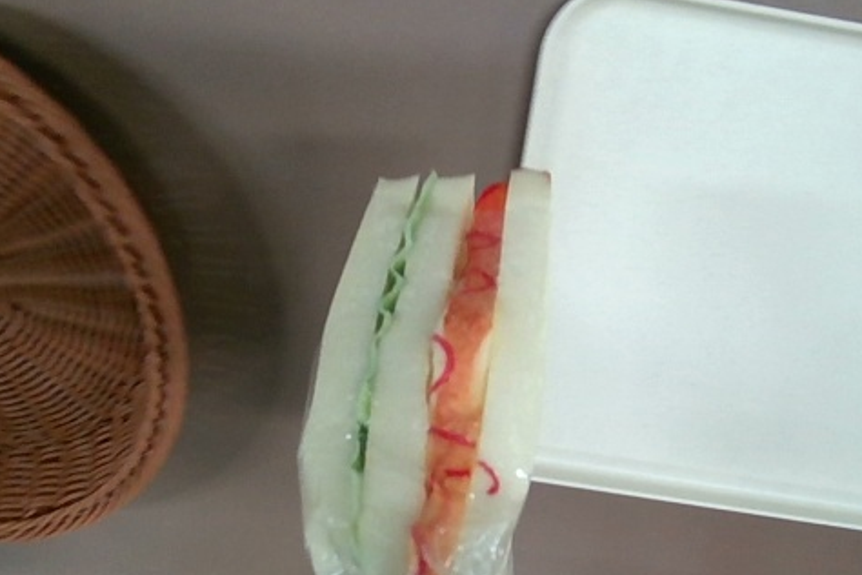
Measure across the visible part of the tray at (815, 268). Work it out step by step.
True span ≈ 27.5 cm
Edges: (771, 515), (845, 22)
Span in pixels = √((845 − 771)² + (515 − 22)²) = 499 px
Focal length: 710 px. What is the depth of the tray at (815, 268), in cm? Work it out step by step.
Depth = focal length × true span ÷ span in pixels = 710 × 27.5 ÷ 499 = 39.1 cm
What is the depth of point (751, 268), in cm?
36.6
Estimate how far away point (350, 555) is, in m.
0.135
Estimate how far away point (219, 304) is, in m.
0.394
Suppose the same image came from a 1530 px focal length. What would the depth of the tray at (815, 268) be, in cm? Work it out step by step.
Depth = focal length × true span ÷ span in pixels = 1530 × 27.5 ÷ 499 = 84.3 cm
